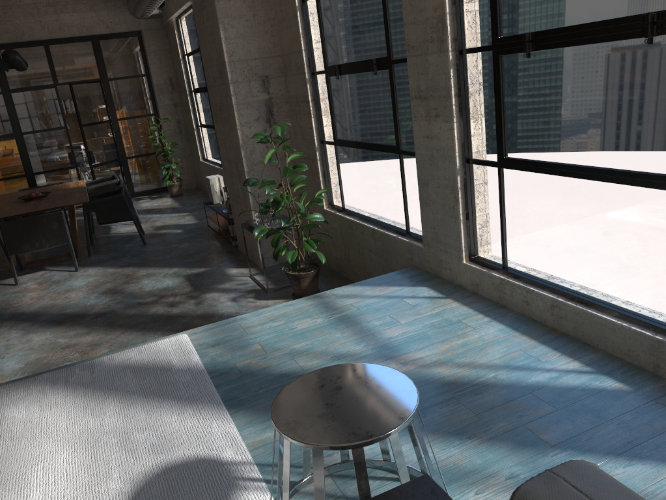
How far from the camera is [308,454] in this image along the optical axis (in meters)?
2.05

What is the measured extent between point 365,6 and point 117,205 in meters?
4.70

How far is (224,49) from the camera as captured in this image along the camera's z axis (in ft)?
18.1

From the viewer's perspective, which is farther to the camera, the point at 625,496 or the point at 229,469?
the point at 229,469

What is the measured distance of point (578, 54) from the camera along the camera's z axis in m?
2.57

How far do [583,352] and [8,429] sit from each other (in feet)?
9.07

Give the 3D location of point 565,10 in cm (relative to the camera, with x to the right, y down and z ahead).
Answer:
(104, -107, 258)

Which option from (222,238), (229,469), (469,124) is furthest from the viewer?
(222,238)

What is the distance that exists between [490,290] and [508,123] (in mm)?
991

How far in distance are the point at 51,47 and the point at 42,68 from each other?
1.38 ft

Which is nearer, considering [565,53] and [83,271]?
[565,53]

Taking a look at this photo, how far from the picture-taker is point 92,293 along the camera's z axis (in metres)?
6.09

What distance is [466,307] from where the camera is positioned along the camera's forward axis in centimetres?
342

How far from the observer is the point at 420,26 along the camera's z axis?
3481mm

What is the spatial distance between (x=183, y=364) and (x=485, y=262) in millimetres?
1871

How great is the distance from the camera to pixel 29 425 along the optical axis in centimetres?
276

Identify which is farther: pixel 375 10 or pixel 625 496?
pixel 375 10

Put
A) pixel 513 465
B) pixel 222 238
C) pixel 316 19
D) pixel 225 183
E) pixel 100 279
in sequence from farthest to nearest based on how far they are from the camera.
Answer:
pixel 225 183, pixel 222 238, pixel 100 279, pixel 316 19, pixel 513 465

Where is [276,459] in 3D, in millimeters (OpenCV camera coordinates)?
(-224, 826, 2281)

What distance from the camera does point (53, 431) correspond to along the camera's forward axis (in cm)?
269

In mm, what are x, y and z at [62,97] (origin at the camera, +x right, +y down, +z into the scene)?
(-7681, -4320, 16373)

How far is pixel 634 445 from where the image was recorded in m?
2.09

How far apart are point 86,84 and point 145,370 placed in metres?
9.11
